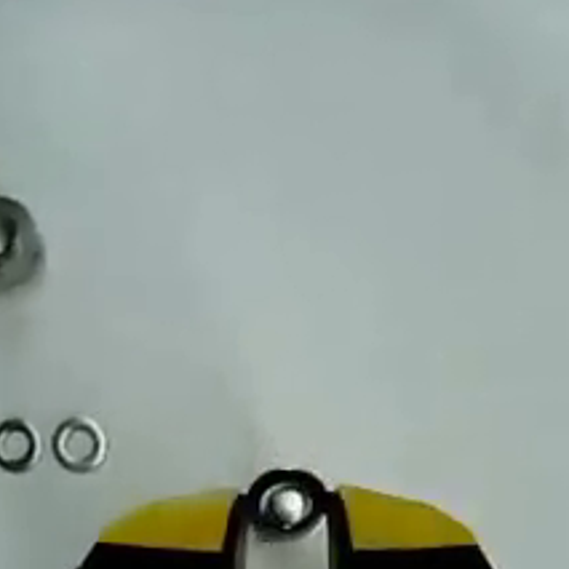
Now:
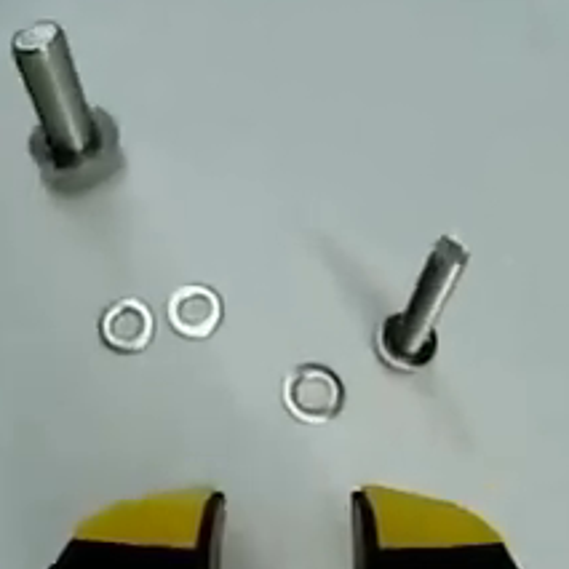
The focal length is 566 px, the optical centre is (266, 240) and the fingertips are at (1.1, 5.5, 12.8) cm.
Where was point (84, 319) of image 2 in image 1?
out of view
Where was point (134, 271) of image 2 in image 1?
[25, 393]
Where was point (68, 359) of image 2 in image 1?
out of view
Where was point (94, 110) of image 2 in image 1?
[15, 213]
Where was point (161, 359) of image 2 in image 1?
[41, 484]
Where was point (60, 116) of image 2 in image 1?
out of view
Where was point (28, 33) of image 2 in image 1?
out of view
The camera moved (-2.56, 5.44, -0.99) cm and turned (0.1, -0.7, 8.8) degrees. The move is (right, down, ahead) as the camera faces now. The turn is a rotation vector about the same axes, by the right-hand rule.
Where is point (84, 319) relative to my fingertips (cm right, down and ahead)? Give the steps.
In image 1: out of view, so can't triangulate
Depth ≈ 18.4 cm
Right of the camera ≈ -6.2 cm
Down from the camera ≈ 2.7 cm
Offset = (right, down, depth) − fingertips = (-6.2, 2.7, 18.4) − (1.1, 5.5, 12.8) = (-7.3, -2.8, 5.6) cm
Between the fingers? no
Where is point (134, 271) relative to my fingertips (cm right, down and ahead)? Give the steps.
In image 1: (25, 393)
Lens distortion: too large to triangulate
Depth ≈ 19.5 cm
Right of the camera = (x − centre x) × depth / focal length = (134 − 266) × 19.5 / 566 = -4.5 cm
Down from the camera = (y − centre y) × depth / focal length = (271 − 240) × 19.5 / 566 = 1.1 cm
Offset = (right, down, depth) − fingertips = (-4.5, 1.1, 19.5) − (1.1, 5.5, 12.8) = (-5.6, -4.4, 6.7) cm
Between the fingers? no
